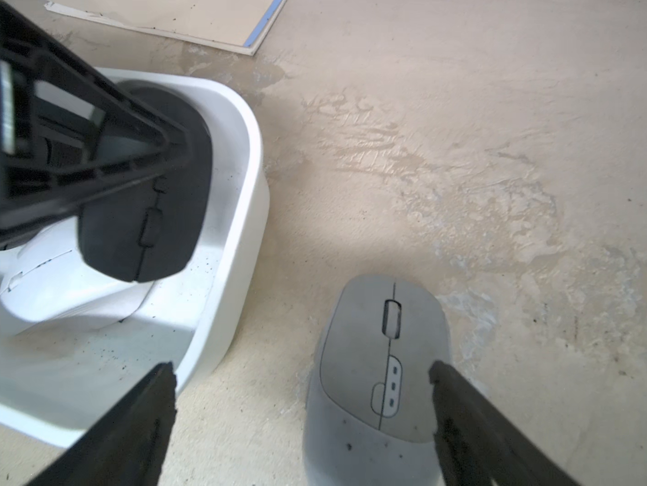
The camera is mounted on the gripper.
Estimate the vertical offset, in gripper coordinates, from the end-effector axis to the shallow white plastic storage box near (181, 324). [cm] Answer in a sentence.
The gripper's vertical error to the shallow white plastic storage box near (181, 324), expressed in its own frame, is 5.8cm down.

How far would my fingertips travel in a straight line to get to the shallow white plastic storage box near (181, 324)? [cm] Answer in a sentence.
The shallow white plastic storage box near (181, 324) is located 12.5cm from the end effector's fingertips.

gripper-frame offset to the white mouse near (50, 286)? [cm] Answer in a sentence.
The TCP reaches the white mouse near (50, 286) after a tool-frame translation of 15.0cm left, 3.2cm down and 8.0cm forward.

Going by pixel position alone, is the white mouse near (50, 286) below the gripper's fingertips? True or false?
False.

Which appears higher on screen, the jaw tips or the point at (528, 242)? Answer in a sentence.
In the picture, the point at (528, 242) appears higher than the jaw tips.

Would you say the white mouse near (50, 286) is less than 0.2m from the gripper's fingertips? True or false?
True

